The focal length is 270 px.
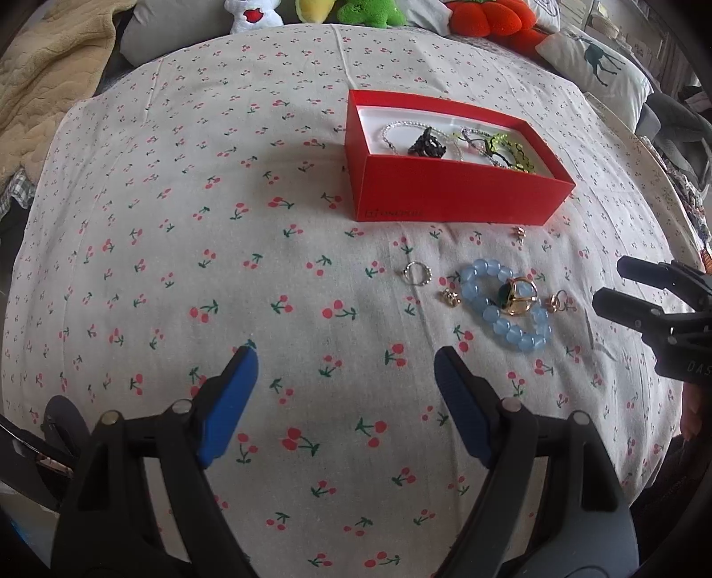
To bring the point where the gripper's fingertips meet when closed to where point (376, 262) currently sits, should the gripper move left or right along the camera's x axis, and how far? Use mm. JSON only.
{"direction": "right", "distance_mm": 20}

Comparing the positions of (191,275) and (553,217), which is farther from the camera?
(553,217)

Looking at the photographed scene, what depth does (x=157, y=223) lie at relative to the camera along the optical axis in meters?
0.171

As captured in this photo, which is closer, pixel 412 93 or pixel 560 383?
pixel 560 383

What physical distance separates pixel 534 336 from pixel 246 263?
19.3cm

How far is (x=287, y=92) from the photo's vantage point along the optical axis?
0.252 m

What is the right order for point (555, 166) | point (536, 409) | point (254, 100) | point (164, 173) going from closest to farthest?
point (536, 409), point (555, 166), point (164, 173), point (254, 100)

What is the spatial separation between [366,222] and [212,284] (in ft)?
0.353

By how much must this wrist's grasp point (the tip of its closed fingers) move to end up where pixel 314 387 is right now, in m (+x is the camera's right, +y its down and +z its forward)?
(-0.015, 0.020, 0.002)

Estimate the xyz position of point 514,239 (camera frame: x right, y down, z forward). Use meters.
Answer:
(0.133, -0.032, 0.183)

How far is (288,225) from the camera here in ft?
0.563

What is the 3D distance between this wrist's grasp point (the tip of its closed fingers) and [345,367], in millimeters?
13

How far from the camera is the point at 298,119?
0.231m

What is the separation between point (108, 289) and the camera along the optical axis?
0.149 meters

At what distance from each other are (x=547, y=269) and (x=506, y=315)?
6.7cm

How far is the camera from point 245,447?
11.3 centimetres

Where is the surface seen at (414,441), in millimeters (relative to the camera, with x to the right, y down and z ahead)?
(35, 81, 117)

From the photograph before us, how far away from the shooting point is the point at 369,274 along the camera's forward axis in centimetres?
16.3

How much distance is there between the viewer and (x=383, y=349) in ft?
0.470

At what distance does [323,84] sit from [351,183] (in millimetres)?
182

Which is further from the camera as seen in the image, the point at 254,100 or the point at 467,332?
the point at 254,100

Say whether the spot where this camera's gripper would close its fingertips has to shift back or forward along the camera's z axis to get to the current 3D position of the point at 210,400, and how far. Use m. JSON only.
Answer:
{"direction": "back", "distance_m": 0.057}

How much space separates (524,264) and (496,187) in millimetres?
65

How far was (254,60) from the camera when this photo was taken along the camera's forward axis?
0.279 m

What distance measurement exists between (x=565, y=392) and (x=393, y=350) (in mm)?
128

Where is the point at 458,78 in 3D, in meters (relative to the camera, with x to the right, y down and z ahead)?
(0.175, -0.308, 0.306)

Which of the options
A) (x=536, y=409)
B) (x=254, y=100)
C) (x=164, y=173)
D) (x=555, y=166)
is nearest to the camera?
(x=536, y=409)
